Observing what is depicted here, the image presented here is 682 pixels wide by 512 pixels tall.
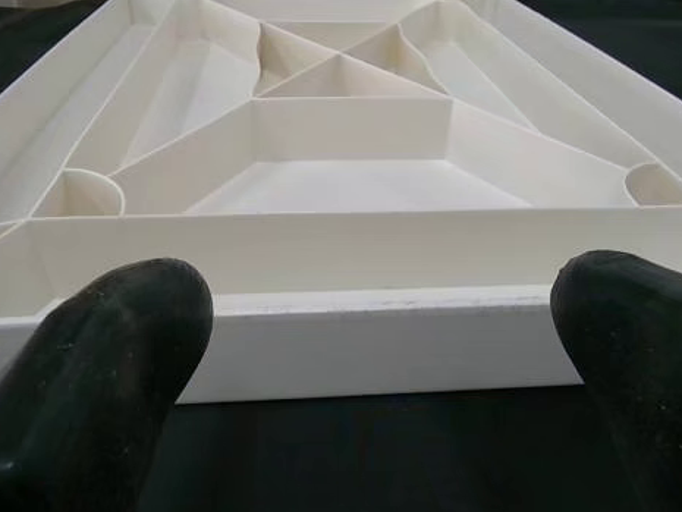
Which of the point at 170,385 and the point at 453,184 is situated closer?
the point at 170,385

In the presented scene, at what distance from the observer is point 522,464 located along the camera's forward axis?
151 mm

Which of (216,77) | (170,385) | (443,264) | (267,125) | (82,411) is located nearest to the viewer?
(82,411)

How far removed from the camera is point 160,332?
0.08 meters

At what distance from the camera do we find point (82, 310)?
0.07 metres

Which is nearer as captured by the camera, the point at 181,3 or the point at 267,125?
the point at 267,125

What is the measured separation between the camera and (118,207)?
0.634ft

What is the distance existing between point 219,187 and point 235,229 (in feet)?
0.28

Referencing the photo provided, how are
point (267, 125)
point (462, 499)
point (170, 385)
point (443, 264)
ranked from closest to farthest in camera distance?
point (170, 385)
point (462, 499)
point (443, 264)
point (267, 125)

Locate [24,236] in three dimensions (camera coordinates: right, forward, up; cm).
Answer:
(-9.1, 17.0, 0.6)

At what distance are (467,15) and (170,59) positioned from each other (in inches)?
8.94

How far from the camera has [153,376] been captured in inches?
3.08

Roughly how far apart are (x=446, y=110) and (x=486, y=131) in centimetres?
2.2

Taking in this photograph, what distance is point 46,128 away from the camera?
28.1 cm

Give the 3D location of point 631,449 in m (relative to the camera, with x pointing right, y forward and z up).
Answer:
(0.039, 0.081, -0.026)

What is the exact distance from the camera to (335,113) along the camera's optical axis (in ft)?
0.91

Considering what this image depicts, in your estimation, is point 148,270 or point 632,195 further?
point 632,195

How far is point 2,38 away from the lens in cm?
45.1

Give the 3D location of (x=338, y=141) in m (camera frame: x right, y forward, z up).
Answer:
(-0.001, 0.283, 0.055)

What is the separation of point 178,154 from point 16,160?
0.251 ft

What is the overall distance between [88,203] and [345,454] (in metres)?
0.12

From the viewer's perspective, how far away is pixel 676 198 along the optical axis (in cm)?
22.3

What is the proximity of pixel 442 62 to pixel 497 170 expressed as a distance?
7.40 inches
